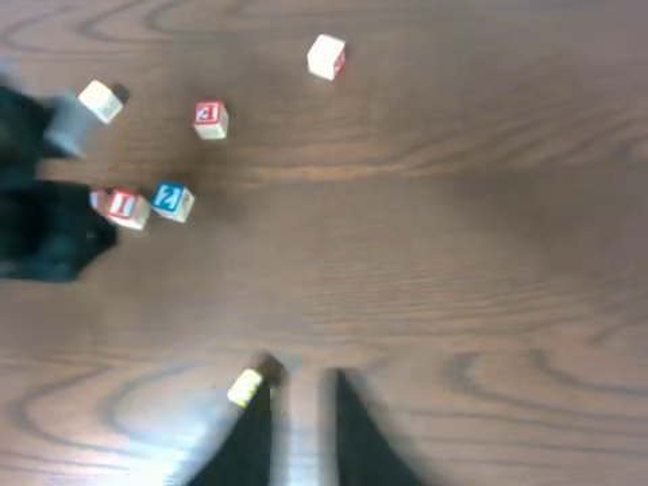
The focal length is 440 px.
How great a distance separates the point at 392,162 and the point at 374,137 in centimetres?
3.6

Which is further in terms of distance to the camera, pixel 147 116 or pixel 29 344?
pixel 147 116

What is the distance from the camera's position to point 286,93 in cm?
49.8

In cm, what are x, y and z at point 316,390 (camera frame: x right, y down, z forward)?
(-0.8, 13.8, 40.8)

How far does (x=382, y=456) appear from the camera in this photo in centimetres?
6.3

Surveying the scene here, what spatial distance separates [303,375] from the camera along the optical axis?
0.41 meters

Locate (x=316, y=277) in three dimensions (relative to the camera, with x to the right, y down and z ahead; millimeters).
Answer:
(-8, 34, 438)

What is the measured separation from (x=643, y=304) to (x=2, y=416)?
62.2 cm

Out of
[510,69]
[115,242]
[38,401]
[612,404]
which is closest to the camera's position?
[115,242]

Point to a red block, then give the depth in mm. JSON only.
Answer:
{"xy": [208, 120], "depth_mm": 460}

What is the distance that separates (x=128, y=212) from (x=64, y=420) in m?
0.21

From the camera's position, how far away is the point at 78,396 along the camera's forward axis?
0.42m

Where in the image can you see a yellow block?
(247,386)

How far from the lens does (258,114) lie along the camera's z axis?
0.49m

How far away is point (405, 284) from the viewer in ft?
1.42

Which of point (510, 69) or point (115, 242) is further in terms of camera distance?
point (510, 69)

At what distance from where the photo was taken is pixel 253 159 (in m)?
0.48

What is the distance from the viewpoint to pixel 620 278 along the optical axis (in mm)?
421

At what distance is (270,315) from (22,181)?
0.24 m
